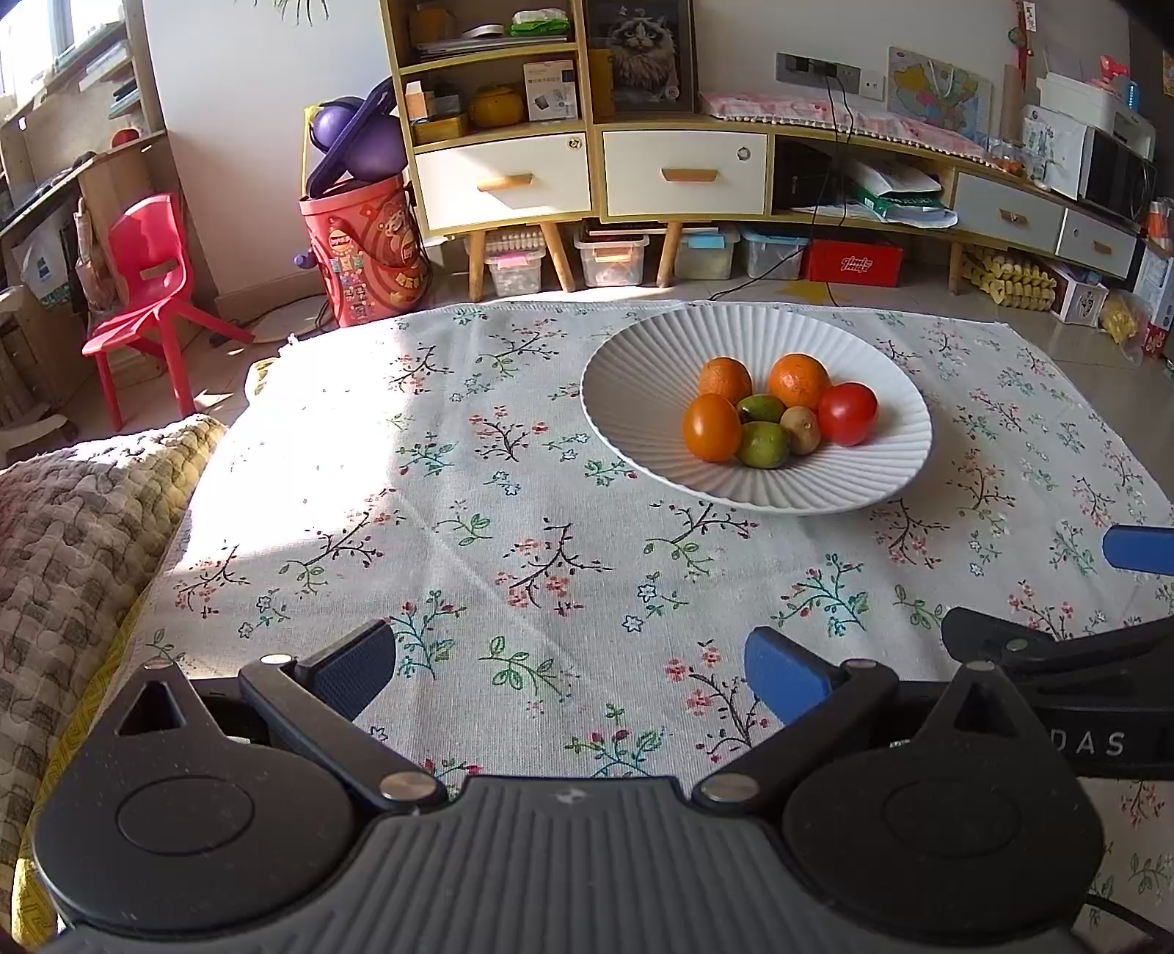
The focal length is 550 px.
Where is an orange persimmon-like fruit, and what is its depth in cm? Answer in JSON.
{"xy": [710, 428], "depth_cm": 28.4}
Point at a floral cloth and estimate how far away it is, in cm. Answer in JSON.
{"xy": [456, 500], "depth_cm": 31.1}
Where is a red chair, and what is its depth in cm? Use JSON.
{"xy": [147, 287], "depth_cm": 104.1}
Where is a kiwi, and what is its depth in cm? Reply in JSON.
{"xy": [804, 430], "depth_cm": 29.4}
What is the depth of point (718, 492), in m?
0.25
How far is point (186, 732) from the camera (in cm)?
6.1
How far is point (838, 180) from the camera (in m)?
1.06
